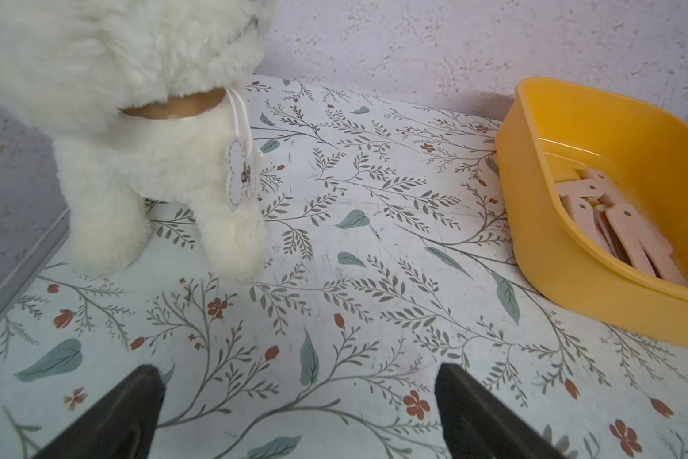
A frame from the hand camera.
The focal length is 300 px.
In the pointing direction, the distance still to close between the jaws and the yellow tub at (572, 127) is 0.276 metres.
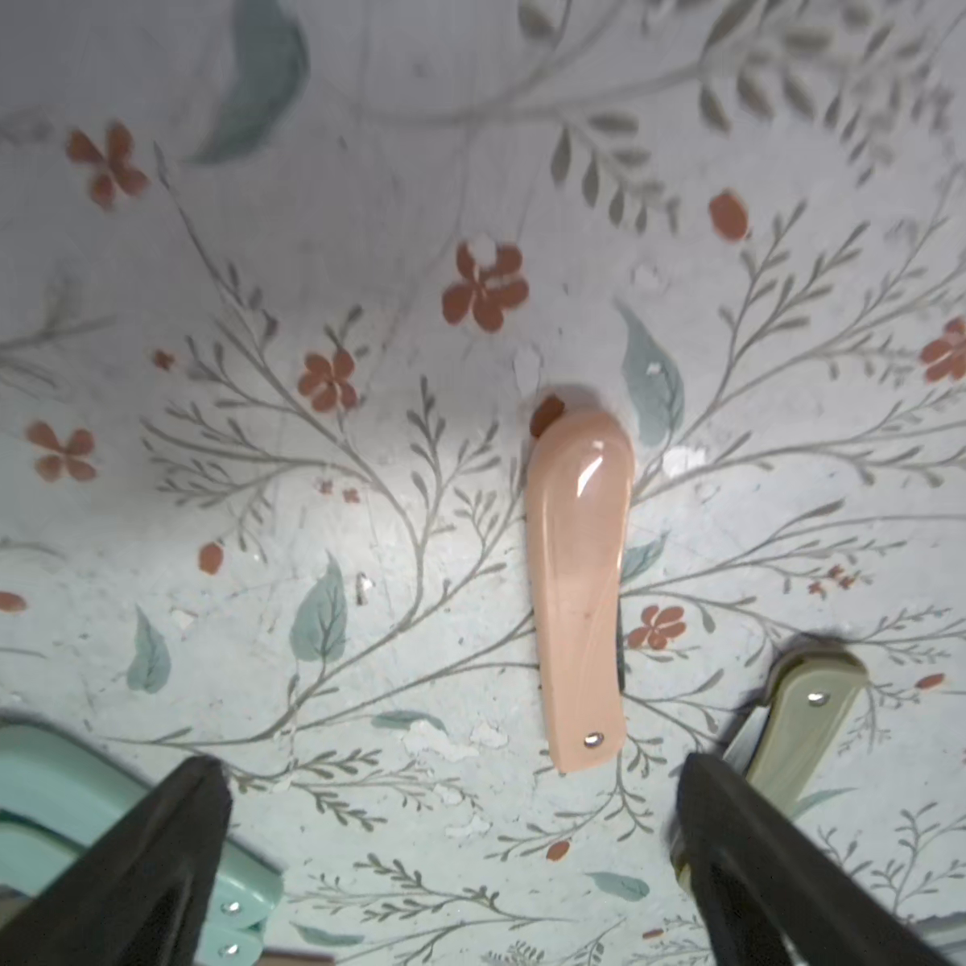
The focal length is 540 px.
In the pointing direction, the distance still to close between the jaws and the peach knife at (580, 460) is 0.046 metres.
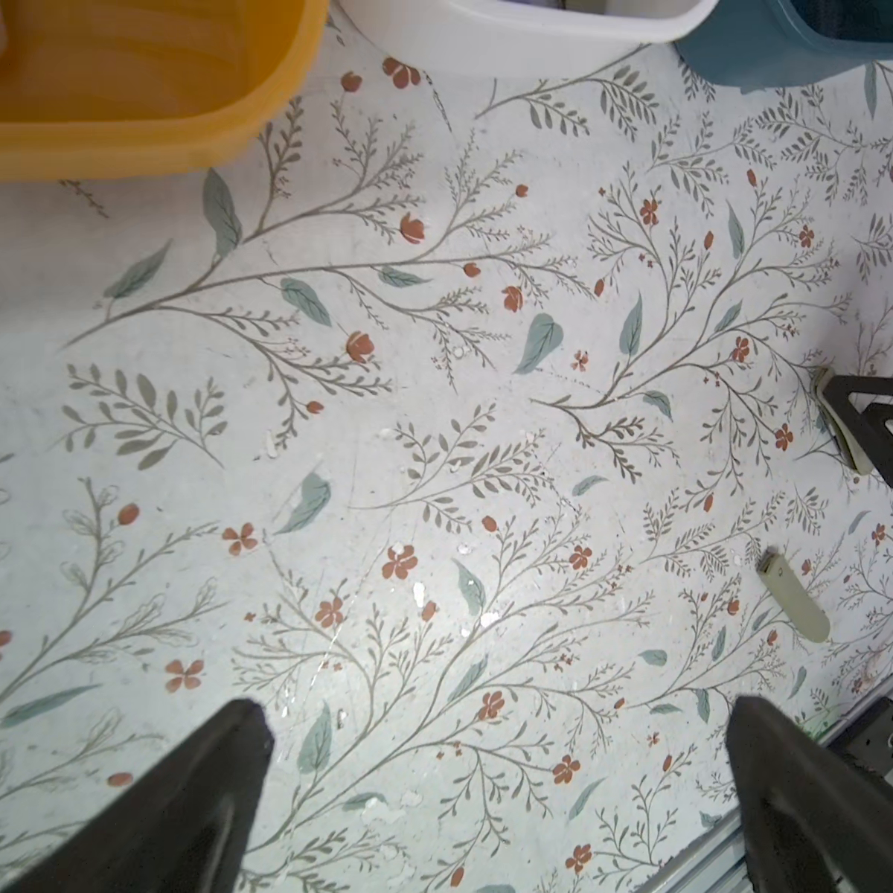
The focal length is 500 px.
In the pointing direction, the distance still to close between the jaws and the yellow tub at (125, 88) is 0.134 metres.
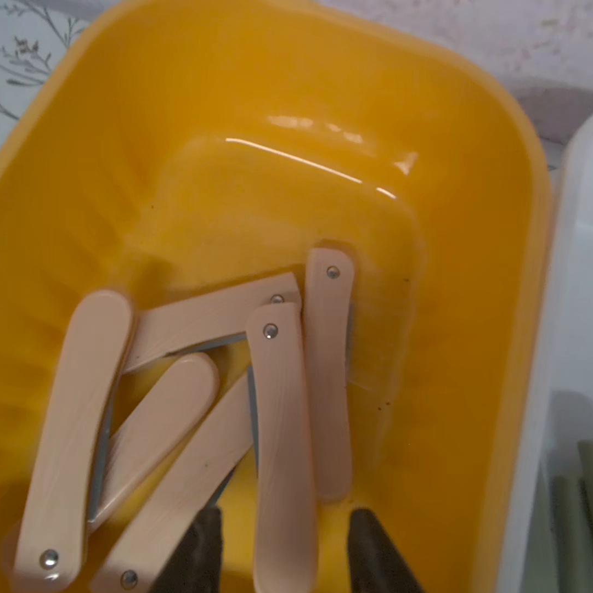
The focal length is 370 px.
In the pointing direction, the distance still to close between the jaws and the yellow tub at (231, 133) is 0.146 metres.
